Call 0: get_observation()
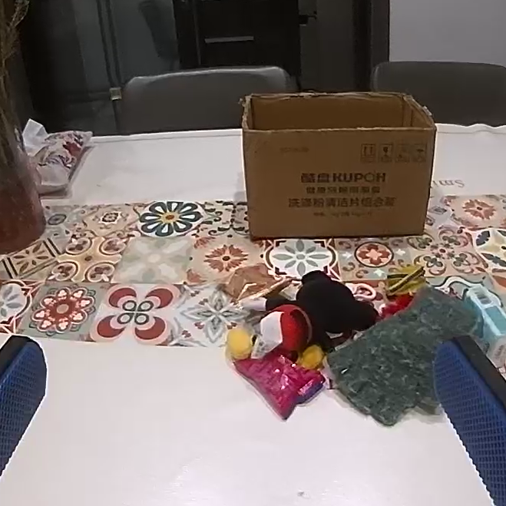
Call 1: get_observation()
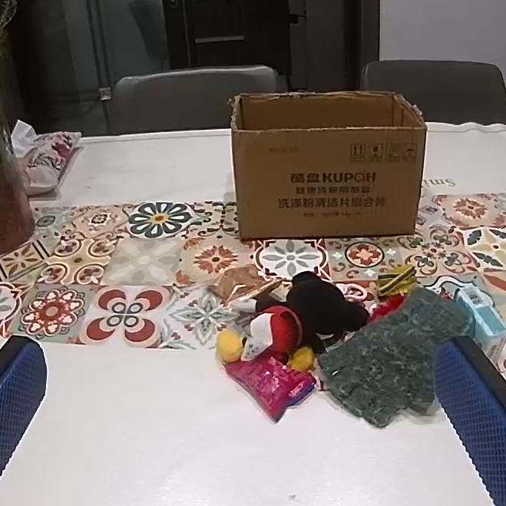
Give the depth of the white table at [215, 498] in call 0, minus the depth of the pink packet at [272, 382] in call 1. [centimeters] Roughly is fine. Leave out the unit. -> -7
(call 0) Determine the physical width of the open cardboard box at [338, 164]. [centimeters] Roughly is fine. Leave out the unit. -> 23
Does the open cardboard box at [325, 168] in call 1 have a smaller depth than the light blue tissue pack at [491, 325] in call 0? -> no
